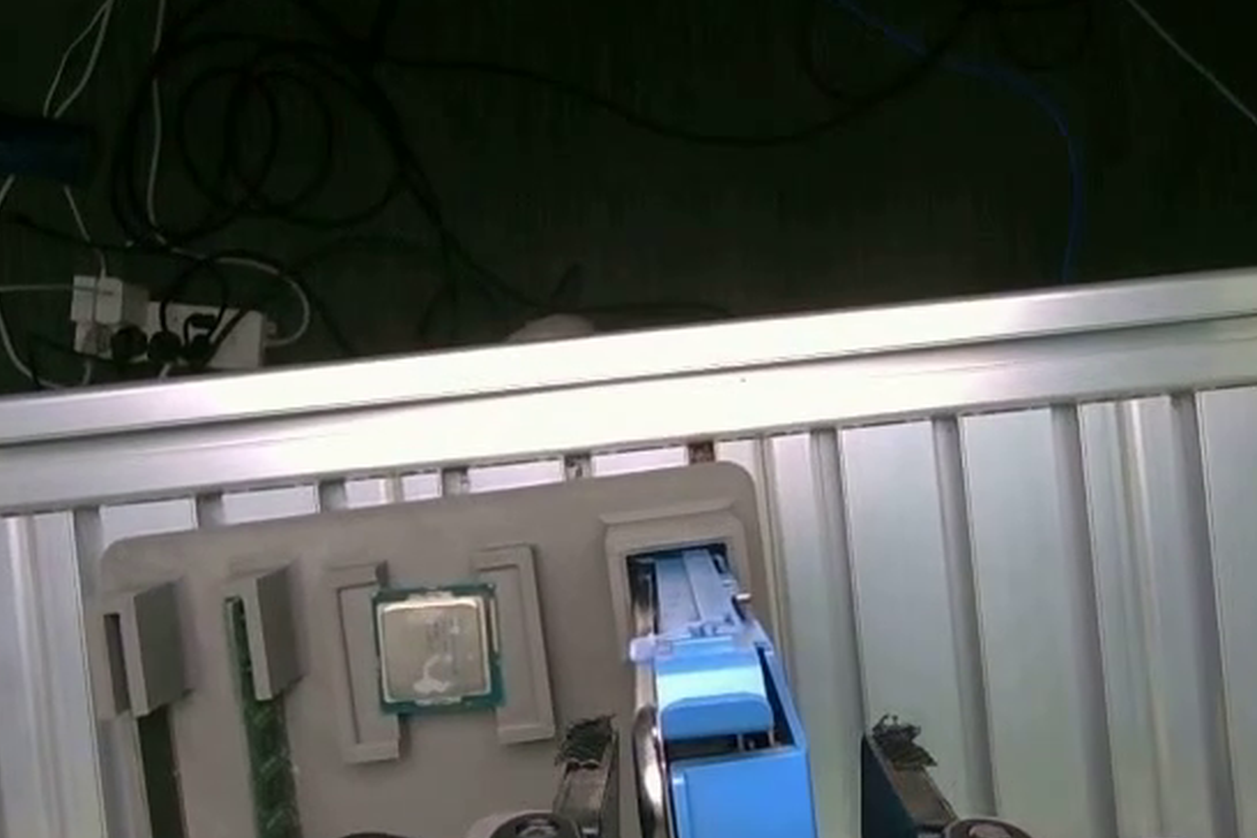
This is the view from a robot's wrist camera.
the processor chip breadth: 3.5 cm.
farther from camera (the disk vs the processor chip): The processor chip.
the green memory stick depth estimate: 27.1 cm.
direct distance the processor chip at (436, 648)–the grey holder at (206, 558): 7.8 cm.
